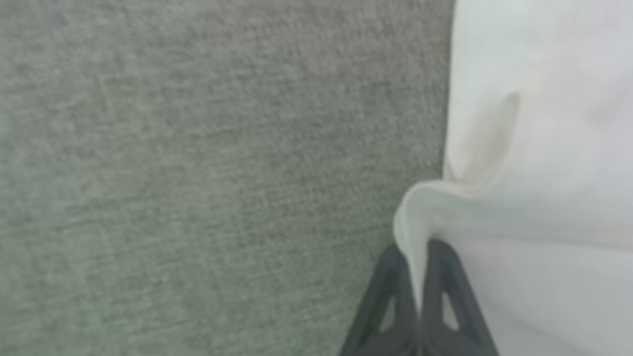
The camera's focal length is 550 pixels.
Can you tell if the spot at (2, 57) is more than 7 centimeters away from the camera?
yes
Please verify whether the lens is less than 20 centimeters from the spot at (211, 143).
yes
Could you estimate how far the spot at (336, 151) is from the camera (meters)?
0.097
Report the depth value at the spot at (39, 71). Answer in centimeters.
9.7
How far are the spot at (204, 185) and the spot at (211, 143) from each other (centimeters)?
0.7
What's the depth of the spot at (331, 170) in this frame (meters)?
0.098
